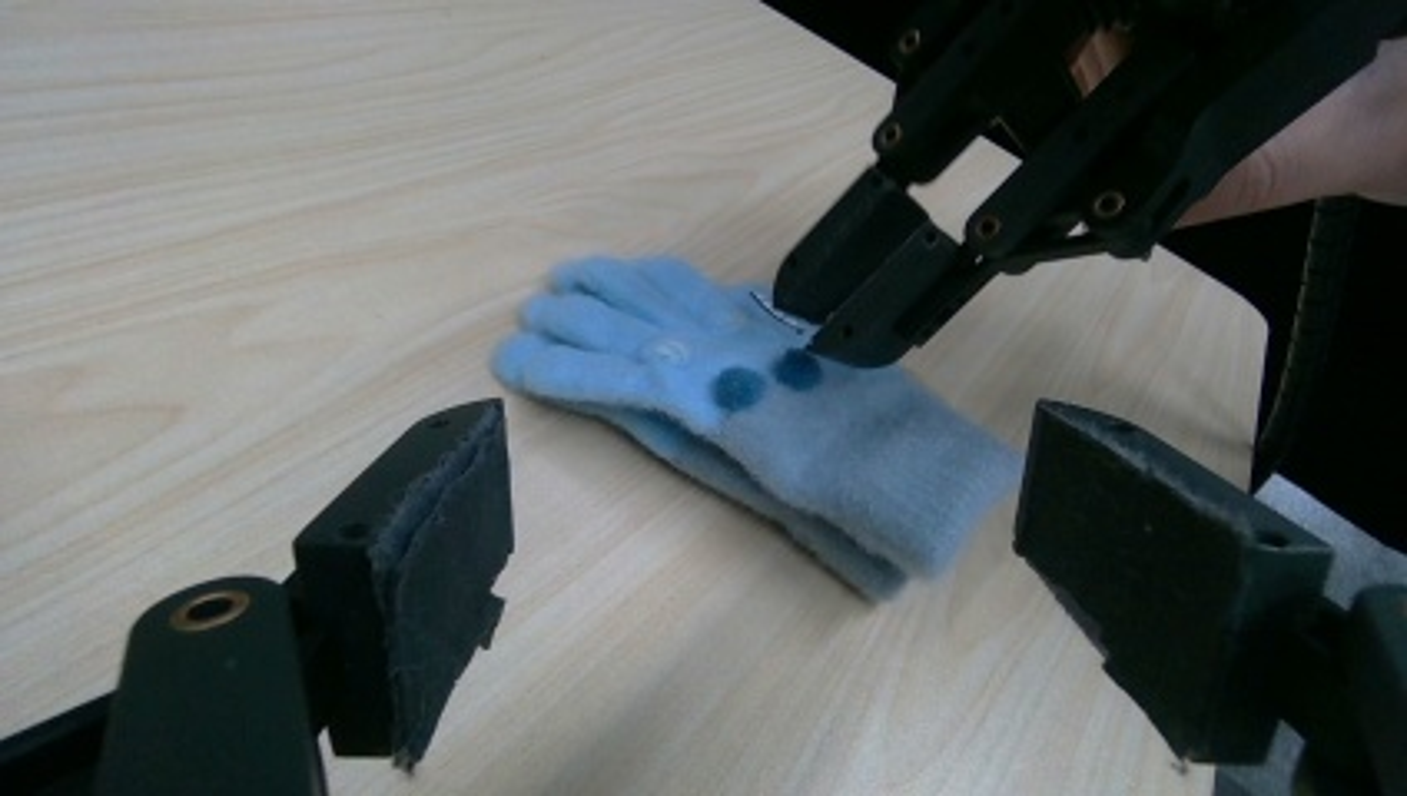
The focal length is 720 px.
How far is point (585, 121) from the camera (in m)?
0.31
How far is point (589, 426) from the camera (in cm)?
19.3
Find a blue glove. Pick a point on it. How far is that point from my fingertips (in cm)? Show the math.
Where the fingertips would meet: pixel (768, 439), depth ~ 11.2 cm
Blue glove: pixel (652, 343), depth ~ 19.0 cm
Ahead = object depth - fingertip depth = 19.0 - 11.2 = 7.8 cm
Right of the fingertips ~ -2.3 cm
Down from the fingertips ~ -2.1 cm
Distance = sqrt(ahead**2 + right**2 + down**2) = sqrt(7.8**2 + (-2.3)**2 + (-2.1)**2) = 8.4 cm
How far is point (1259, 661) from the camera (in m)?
0.07
